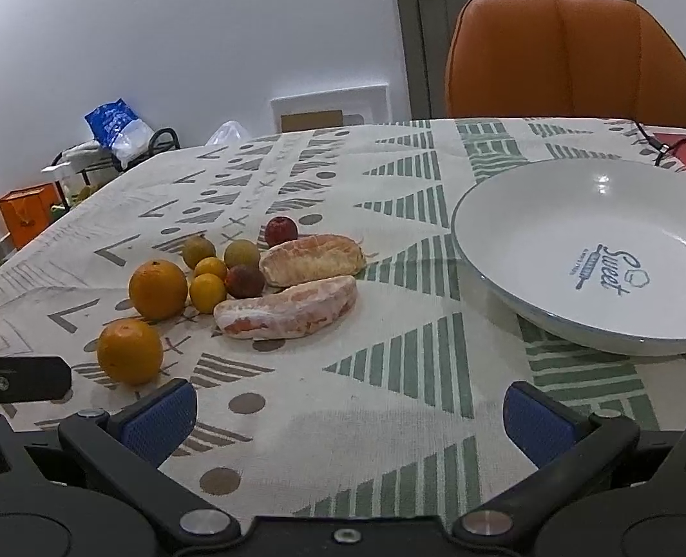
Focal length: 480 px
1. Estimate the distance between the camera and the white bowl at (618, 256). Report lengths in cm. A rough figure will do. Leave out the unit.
27
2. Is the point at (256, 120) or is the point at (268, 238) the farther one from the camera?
point at (256, 120)
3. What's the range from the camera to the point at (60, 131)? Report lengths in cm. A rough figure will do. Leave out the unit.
204
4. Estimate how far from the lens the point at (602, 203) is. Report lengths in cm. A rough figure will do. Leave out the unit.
31
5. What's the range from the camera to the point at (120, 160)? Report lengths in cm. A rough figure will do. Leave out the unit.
180
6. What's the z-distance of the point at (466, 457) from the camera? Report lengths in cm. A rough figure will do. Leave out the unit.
19
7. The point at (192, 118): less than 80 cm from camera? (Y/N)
N
